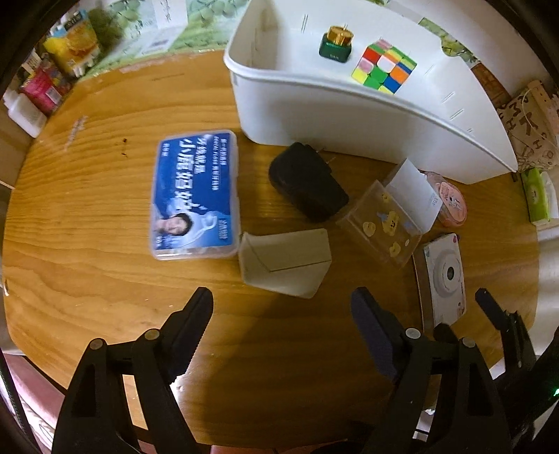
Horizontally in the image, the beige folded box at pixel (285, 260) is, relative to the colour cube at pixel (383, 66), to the left.
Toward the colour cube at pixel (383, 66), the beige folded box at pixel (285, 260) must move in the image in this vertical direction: up.
